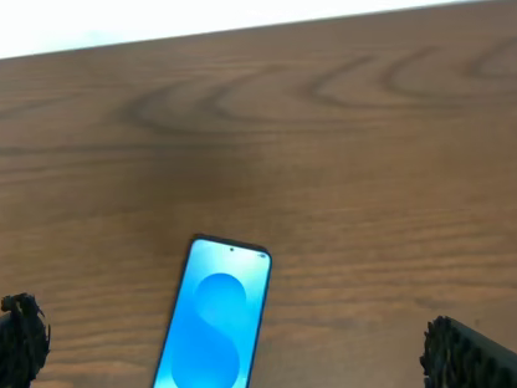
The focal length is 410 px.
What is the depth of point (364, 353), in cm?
34.3
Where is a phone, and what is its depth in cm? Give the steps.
Location: (200, 384)
Edge pixels: (169, 324), (254, 342)
Size in the image = sqrt((254 - 169)^2 + (342 - 324)^2) = 87 px
True size: about 7.3 cm
Depth = focal length * true size / size in the image = 410 * 7.3 / 87 = 34.4 cm
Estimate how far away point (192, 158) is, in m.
0.407
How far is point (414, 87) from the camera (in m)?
0.453
